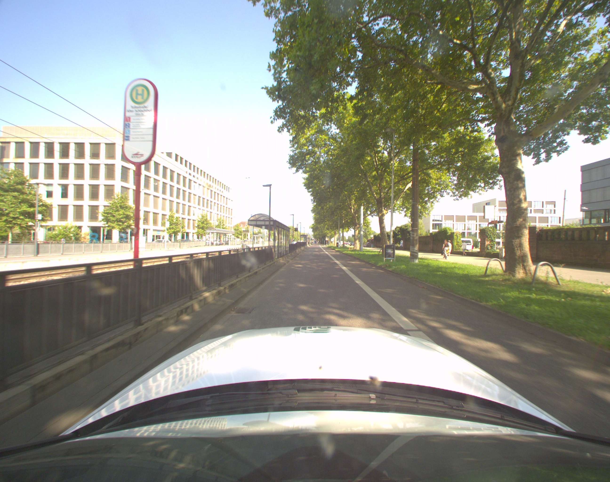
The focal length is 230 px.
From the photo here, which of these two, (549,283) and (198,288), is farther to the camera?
(549,283)

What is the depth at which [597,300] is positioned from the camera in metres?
5.16

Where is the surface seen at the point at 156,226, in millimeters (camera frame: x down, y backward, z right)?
(-2840, -51129, -34167)

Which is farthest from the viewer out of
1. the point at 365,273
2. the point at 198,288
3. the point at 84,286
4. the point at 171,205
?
the point at 171,205

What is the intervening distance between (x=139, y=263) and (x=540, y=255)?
2668 cm

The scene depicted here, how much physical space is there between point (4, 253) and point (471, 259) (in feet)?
101

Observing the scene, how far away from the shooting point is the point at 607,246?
12.3 m

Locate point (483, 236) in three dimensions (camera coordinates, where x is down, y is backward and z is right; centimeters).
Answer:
(-33, -2130, 1624)

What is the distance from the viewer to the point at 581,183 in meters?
42.6

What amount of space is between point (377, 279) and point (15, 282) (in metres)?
13.2

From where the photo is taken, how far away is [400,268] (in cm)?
1073

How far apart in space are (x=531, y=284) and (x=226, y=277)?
9126 mm

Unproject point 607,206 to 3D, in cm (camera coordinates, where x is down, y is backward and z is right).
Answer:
(-551, -3901, 5105)

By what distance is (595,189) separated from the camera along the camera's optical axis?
40.9 m

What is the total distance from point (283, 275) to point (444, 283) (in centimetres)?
637

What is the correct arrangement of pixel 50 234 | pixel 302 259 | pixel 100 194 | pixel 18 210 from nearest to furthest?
pixel 302 259 < pixel 18 210 < pixel 50 234 < pixel 100 194

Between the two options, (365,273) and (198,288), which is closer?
(198,288)

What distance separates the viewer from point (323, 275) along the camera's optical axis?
1015 centimetres

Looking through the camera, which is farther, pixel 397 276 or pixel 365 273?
pixel 365 273

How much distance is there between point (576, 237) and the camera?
13.8 metres

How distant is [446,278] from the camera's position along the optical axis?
315 inches

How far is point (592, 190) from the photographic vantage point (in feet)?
135

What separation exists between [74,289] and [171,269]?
11.7ft
